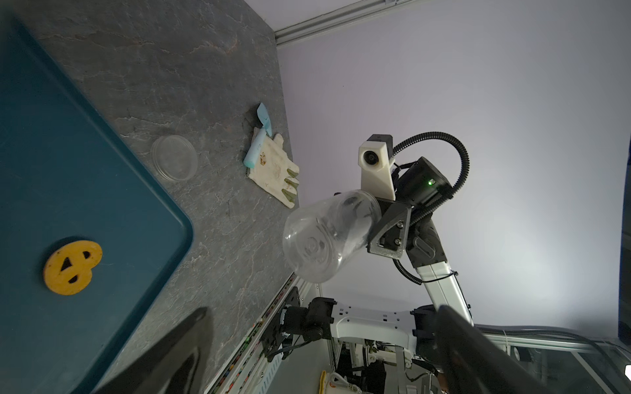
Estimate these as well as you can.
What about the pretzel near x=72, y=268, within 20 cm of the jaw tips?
no

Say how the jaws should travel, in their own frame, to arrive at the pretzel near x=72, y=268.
23.7 cm to the left, 6.8 cm down and 9.8 cm forward

